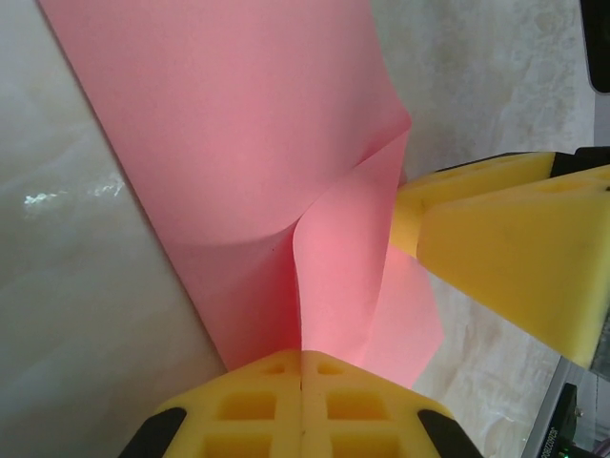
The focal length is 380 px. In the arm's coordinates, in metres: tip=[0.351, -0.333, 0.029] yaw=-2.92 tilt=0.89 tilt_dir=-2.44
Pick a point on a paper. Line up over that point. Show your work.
Paper: at (254, 121)
Where the gripper would land: (273, 356)
Error right in the image ≈ -0.007 m
Error up in the image ≈ 0.061 m
Image right, in the arm's axes = (cos(yaw), sin(yaw)) = (cos(-2.92), sin(-2.92)) = (-0.976, -0.220)
Image up, in the arm's axes = (-sin(yaw), cos(yaw)) = (0.220, -0.976)
Move = error right × image right + error up × image up = -0.007 × (-0.976, -0.220) + 0.061 × (0.220, -0.976) = (0.020, -0.058) m
Goal = tip + move = (0.351, -0.333) + (0.020, -0.058) = (0.371, -0.391) m
Length of the move = √(0.020² + (-0.058)²) = 0.061 m
Lined up already (within 0.02 m)? 0.061 ≥ 0.02, so no
